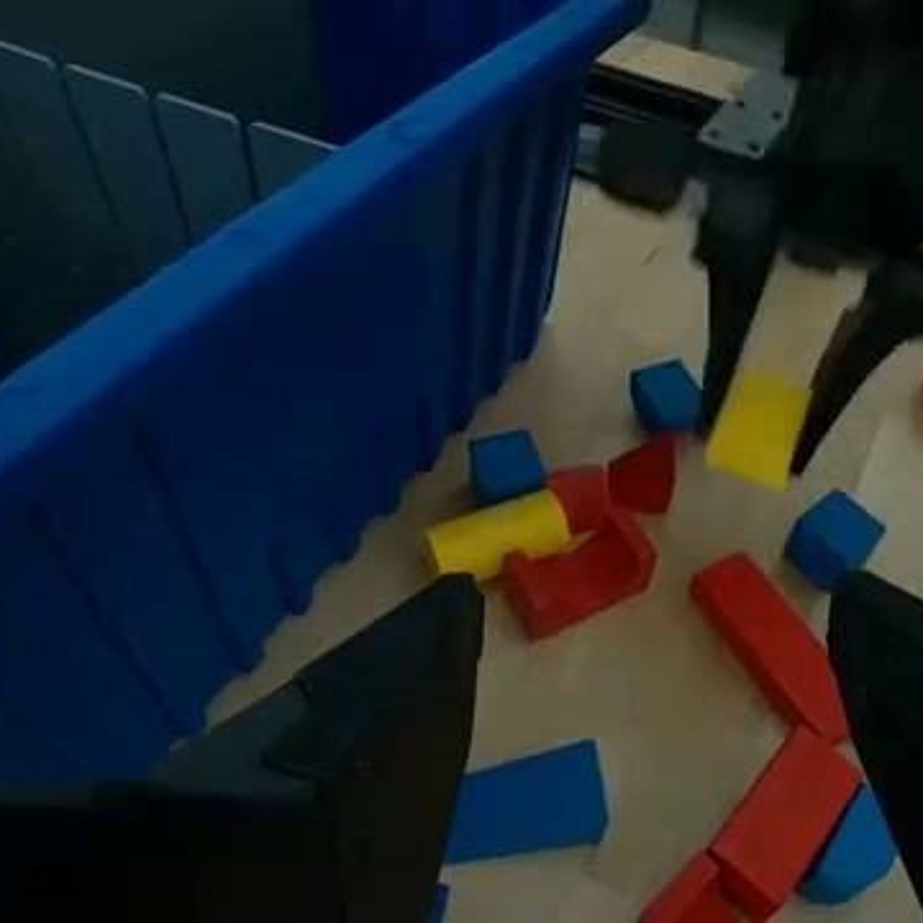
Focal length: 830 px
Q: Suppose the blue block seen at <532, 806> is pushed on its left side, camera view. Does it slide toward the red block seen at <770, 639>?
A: yes
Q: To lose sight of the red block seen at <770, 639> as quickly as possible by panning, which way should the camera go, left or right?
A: left
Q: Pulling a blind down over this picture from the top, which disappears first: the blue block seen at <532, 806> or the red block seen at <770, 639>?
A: the red block
